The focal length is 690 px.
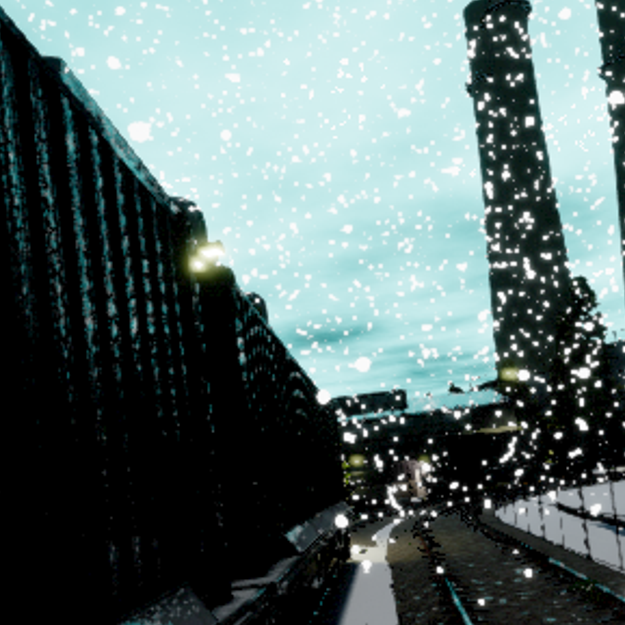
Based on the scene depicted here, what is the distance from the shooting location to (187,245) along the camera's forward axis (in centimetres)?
496

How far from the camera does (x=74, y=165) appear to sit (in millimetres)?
3386

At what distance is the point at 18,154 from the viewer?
2.93 meters

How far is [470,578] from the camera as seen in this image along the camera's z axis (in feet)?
41.1

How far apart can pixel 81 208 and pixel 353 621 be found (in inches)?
328

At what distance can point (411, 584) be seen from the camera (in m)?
12.8

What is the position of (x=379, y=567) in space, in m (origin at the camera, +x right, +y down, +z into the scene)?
(1.66, 6.36, 16.10)

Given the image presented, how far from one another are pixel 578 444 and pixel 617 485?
47.4 ft

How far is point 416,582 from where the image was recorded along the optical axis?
12.9m

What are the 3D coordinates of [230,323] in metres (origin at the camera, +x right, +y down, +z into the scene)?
(-0.68, 0.16, 6.06)

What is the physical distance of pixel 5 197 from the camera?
8.80 ft

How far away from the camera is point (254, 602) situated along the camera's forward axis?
441 centimetres

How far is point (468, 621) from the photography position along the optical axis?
8023 mm

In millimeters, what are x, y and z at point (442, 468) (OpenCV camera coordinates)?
(8728, 10654, 44555)
